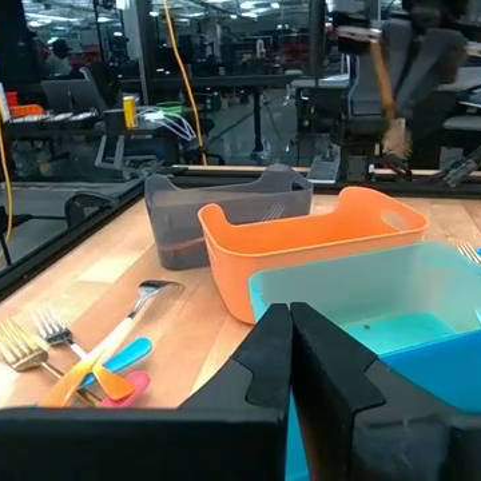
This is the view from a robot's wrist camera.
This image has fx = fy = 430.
Getting the TCP in line with the plain silver fork at (56,333) takes eighteen centimetres left and fifteen centimetres down.
Lining my fingers up with the orange tray at (370,225) takes a sideways move of twelve centimetres right.
For the fingertips to be even with the grey tray at (275,198), the arm must advance thirty-eight centimetres.
Projected onto the approach axis, the distance from the fingertips to the plain silver fork at (56,333) comes to twenty-four centimetres.
